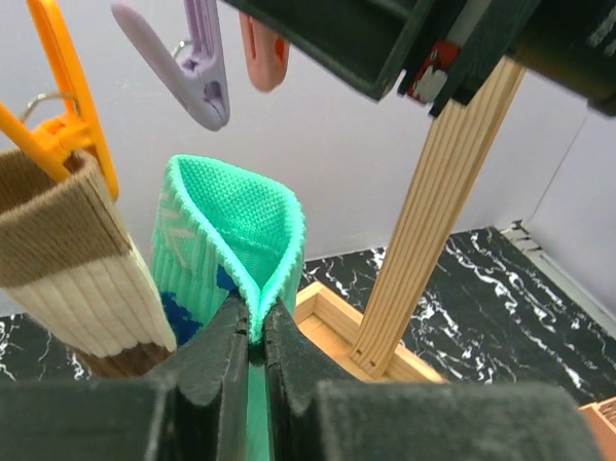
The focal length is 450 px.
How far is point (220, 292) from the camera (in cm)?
14.0
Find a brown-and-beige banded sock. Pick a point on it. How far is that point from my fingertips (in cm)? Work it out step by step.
Where the fingertips would meet: at (256, 303), depth ≈ 14.9 cm
Brown-and-beige banded sock: at (39, 230), depth ≈ 11.7 cm
Forward = object depth - fingertip depth = 11.7 - 14.9 = -3.2 cm
Right of the fingertips ≈ -5.7 cm
Down from the fingertips ≈ -2.3 cm
Total distance = √(forward² + right² + down²) = √((-3.2)² + (-5.7)² + (-2.3)²) = 6.9 cm
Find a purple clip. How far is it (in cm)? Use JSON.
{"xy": [190, 74], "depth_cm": 16.4}
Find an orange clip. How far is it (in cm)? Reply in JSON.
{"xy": [67, 132], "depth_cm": 11.7}
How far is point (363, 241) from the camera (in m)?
0.741
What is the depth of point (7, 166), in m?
0.122
